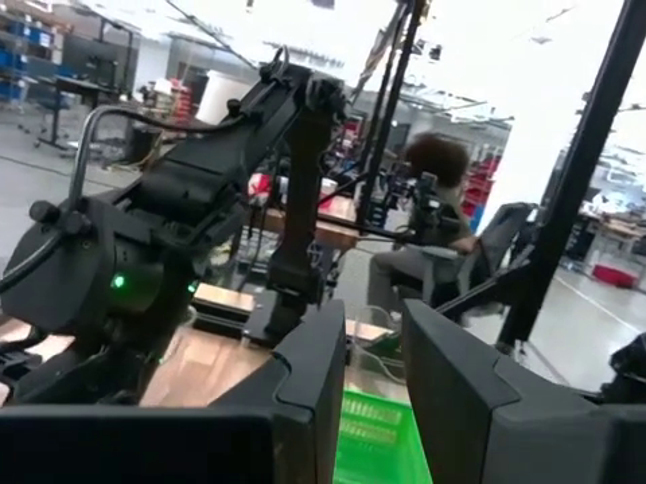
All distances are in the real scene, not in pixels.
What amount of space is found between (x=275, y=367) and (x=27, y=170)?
537.1 centimetres

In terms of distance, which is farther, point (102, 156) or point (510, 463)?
point (102, 156)

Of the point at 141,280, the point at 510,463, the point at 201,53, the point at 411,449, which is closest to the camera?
the point at 510,463

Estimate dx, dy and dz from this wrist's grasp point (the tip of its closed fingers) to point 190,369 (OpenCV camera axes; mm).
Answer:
(-193, 152, 484)

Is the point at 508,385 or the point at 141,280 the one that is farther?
the point at 141,280

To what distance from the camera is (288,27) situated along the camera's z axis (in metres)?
4.98

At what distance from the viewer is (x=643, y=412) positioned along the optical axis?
0.113 feet

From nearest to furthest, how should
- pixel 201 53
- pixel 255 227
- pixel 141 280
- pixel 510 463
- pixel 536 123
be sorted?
pixel 510 463 → pixel 141 280 → pixel 255 227 → pixel 536 123 → pixel 201 53

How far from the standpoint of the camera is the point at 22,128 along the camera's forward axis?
563.7 centimetres

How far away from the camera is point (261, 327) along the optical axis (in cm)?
70.5

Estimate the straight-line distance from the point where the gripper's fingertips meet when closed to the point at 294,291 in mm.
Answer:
583

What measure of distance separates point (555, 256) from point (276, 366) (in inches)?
26.84

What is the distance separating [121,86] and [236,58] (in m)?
1.40

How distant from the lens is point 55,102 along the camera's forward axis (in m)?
5.39

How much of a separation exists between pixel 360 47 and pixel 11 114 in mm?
4400

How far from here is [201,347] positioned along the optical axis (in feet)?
2.13

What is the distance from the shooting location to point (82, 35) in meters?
5.17

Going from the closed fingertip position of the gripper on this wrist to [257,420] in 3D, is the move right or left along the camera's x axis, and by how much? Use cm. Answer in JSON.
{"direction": "left", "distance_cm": 1.9}

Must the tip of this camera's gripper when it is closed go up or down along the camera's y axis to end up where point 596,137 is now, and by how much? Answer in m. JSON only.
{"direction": "up", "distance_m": 0.169}

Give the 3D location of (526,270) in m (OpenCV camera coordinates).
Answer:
(0.314, 0.045, 0.656)

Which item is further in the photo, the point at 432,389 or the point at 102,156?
the point at 102,156

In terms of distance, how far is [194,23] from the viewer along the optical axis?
5040 millimetres

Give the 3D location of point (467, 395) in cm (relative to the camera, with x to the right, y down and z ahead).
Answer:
(2.1, 2.3, 6.3)

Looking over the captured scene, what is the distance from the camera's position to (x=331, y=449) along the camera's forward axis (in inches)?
2.97

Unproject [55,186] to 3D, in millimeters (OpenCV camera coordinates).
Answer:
(-2512, -526, 4176)

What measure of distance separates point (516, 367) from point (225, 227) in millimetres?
276

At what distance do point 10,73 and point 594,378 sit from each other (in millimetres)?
6722
